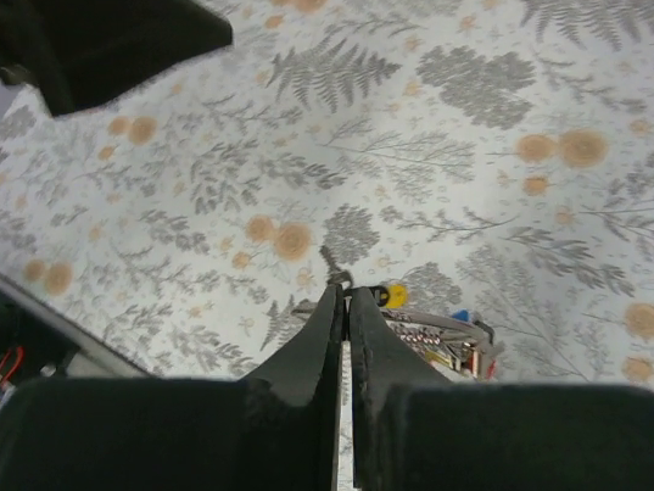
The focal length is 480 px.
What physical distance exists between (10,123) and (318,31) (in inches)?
17.96

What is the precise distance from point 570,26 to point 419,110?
17.3 centimetres

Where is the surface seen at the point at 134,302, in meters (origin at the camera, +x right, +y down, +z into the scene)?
(-0.206, 0.061, 0.523)

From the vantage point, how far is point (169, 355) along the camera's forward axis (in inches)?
19.32

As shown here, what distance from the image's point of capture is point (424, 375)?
7.9 cm

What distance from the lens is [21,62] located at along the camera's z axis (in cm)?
17.9

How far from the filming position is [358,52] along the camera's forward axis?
20.90 inches

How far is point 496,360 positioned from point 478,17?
0.36m

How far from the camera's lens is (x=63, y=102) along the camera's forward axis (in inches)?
7.41

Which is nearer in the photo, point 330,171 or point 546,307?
point 546,307

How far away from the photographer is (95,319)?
1.747 ft

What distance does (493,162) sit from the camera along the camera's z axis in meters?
0.44

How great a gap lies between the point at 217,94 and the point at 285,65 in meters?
0.09

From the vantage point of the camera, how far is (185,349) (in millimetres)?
487

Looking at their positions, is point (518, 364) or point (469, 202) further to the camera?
point (469, 202)

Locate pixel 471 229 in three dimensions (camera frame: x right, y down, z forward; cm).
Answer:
(13.3, -1.5, 43.2)

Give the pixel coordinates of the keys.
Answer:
(445, 335)

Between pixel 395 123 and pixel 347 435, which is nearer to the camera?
pixel 347 435
